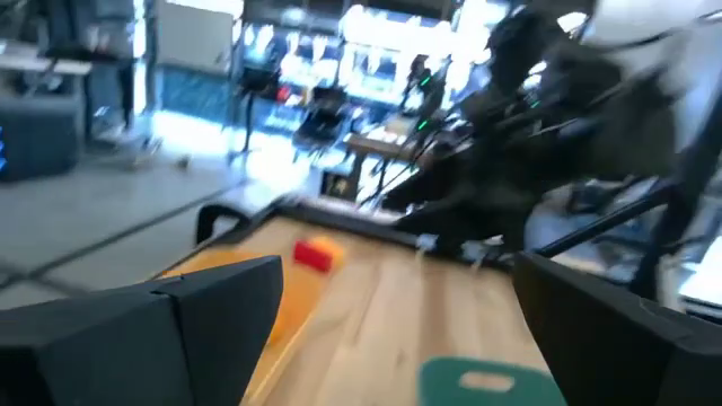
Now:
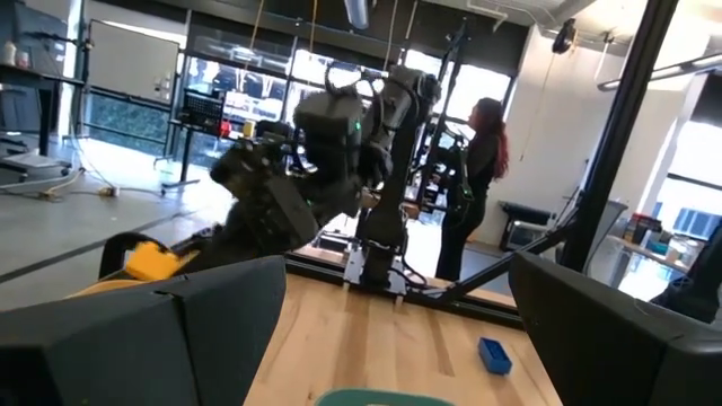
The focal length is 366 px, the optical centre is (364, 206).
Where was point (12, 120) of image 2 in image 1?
[99, 100]
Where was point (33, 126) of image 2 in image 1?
[115, 105]
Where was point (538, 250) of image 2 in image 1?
[634, 213]
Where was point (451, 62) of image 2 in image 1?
[521, 5]
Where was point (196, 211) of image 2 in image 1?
[260, 178]
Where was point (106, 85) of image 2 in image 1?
[172, 61]
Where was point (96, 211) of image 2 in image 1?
[175, 180]
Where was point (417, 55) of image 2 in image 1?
[478, 1]
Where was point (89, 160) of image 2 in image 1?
[164, 133]
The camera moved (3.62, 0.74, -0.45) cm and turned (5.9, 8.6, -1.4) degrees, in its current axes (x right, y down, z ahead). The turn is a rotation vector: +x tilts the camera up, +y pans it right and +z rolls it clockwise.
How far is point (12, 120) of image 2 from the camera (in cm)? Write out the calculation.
Match in image 1: (99, 100)
Lens distortion: small
With the camera's turn undone = (99, 100) rotated by (-5.9, -8.6, 1.4) degrees = (16, 121)
Parallax in x = 16 - 12 = 4 px, too small to triangulate
Depth ≈ 318.2 cm
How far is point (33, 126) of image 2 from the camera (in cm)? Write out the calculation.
Match in image 1: (115, 105)
Lens distortion: small
With the camera's turn undone = (115, 105) rotated by (-5.9, -8.6, 1.4) degrees = (35, 127)
Parallax in x = 35 - 33 = 2 px, too small to triangulate
Depth ≈ 339.9 cm
